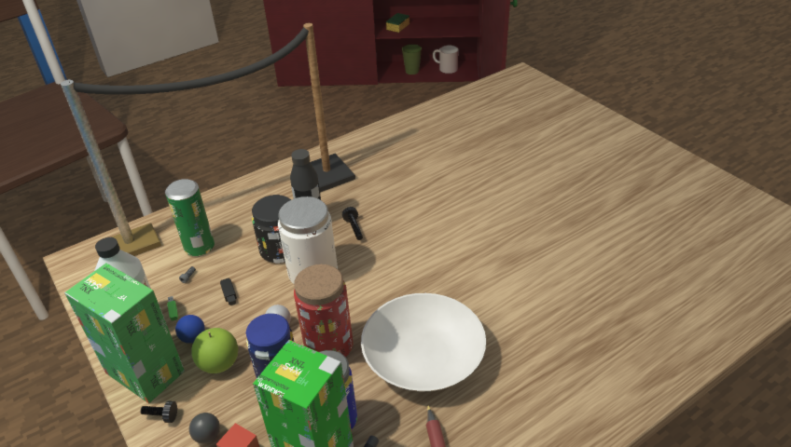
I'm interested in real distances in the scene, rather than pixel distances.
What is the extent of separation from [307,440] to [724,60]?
2.827m

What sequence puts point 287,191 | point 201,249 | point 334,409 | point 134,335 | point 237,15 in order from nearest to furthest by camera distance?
1. point 334,409
2. point 134,335
3. point 201,249
4. point 287,191
5. point 237,15

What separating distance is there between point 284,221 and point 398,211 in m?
0.277

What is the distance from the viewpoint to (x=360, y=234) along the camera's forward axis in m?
1.191

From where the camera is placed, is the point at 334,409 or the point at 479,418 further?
the point at 479,418

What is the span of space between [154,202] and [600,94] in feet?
5.808

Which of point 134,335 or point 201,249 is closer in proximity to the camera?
point 134,335

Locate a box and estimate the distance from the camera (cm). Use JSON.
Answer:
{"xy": [126, 331], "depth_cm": 88.0}

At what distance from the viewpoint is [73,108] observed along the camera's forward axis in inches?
40.30

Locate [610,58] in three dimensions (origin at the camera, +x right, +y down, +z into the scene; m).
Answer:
(0.942, -0.725, 3.021)

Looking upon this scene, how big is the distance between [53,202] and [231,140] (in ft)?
2.169

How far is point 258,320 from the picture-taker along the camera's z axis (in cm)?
92.6

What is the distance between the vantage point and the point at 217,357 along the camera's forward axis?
0.966m

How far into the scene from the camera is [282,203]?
44.82 inches

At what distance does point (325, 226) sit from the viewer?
3.479 ft

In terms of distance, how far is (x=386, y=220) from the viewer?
49.07 inches

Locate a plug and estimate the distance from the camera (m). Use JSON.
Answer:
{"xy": [228, 291], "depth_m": 1.109}

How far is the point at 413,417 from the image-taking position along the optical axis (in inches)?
36.75

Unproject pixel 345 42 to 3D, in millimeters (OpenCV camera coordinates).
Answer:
(-202, -736, 2798)
